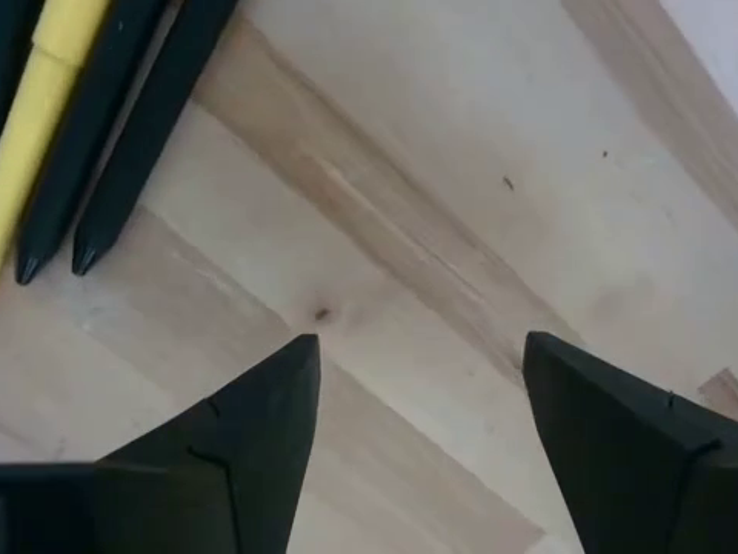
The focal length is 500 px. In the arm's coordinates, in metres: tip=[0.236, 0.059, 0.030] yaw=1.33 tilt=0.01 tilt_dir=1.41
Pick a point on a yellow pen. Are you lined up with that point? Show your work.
Yellow pen: pixel (76, 25)
Spot straight below the gripper: (420, 288)
Offset right in the image ≈ -0.081 m
Offset up in the image ≈ 0.070 m
Image right, in the arm's axes = (cos(yaw), sin(yaw)) = (cos(1.33), sin(1.33)) = (0.238, 0.971)
Image up, in the arm's axes = (-sin(yaw), cos(yaw)) = (-0.971, 0.238)
Move = offset right * image right + offset up * image up = -0.081 * (0.238, 0.971) + 0.070 * (-0.971, 0.238) = (-0.087, -0.062) m
Target = tip + move = (0.236, 0.059) + (-0.087, -0.062) = (0.149, -0.003) m
Distance to move = sqrt((-0.087)^2 + (-0.062)^2) = 0.107 m
Lined up (within 0.02 m)? 0.107 >= 0.02, so no
